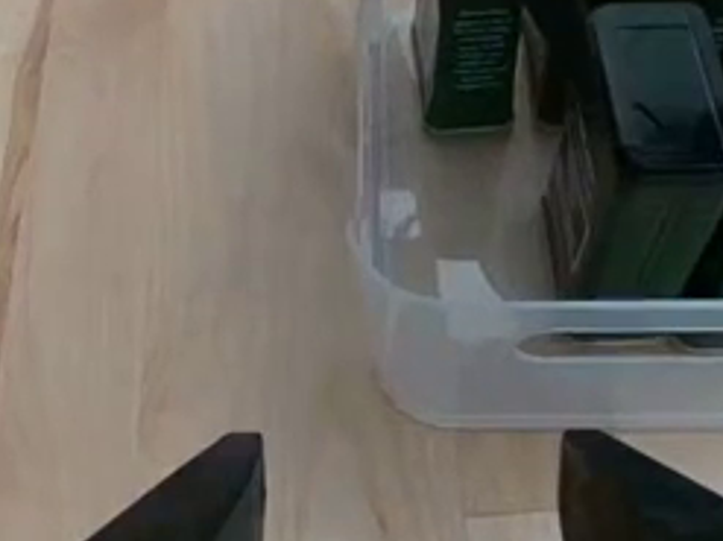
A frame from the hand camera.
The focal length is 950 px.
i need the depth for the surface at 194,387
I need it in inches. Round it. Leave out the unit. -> 11
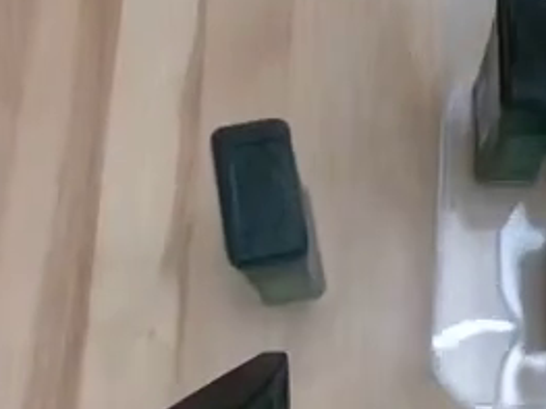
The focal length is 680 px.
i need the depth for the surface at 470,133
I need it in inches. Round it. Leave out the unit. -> 13
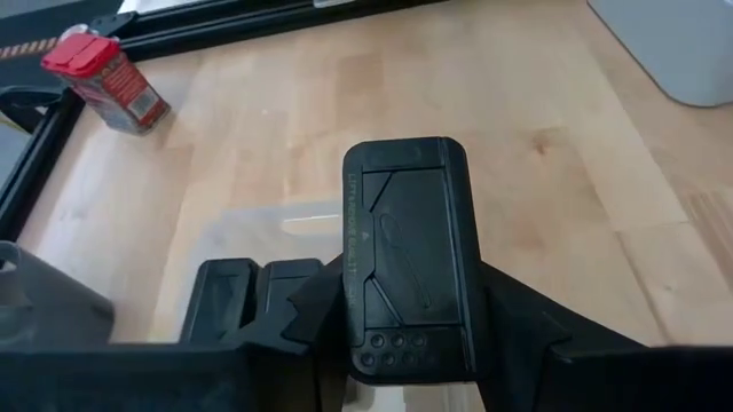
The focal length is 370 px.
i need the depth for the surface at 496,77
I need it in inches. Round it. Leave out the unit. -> 13
